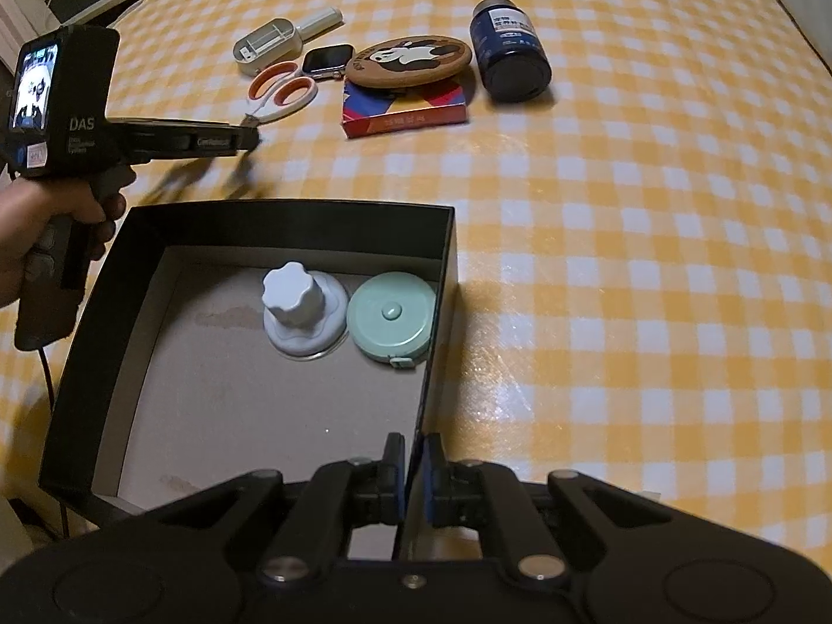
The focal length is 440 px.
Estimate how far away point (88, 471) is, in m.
0.193
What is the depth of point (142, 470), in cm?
22.4
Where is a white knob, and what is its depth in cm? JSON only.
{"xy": [291, 296], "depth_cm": 21.6}
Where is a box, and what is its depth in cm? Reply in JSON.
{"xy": [370, 111], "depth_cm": 28.2}
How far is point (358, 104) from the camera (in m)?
0.285
